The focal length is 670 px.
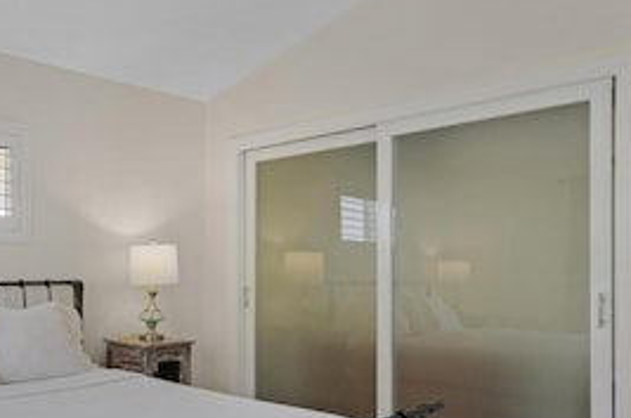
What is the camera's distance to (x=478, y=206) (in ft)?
11.7

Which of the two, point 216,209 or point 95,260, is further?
point 216,209

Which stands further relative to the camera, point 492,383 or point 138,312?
point 138,312

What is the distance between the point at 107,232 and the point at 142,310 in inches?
22.3

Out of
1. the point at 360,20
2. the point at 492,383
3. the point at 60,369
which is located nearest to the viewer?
the point at 60,369

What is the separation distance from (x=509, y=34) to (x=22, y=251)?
2715 millimetres

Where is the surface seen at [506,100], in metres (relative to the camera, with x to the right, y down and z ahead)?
(0.85, -0.50, 3.51)

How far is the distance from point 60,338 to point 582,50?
8.69 ft

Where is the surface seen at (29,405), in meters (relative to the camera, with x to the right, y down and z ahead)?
(-1.04, 0.72, 2.23)

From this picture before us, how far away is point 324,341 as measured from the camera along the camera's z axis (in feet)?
13.4

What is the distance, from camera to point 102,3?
3.38 m

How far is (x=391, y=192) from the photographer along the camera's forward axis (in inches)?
151

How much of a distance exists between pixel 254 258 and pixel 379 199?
3.35 feet

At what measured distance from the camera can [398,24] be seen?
3.90m

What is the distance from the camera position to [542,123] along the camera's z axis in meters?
3.42

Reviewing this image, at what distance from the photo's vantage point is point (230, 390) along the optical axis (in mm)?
4448

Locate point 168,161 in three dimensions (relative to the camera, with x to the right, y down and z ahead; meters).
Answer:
(-1.01, -0.32, 4.44)

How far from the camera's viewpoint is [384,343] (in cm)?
378

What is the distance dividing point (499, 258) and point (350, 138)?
1105 millimetres

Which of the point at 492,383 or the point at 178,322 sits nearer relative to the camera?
the point at 492,383

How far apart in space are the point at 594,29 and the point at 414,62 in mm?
841

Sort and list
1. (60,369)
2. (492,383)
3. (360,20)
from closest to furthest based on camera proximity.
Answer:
1. (60,369)
2. (492,383)
3. (360,20)

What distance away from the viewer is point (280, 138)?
431 cm
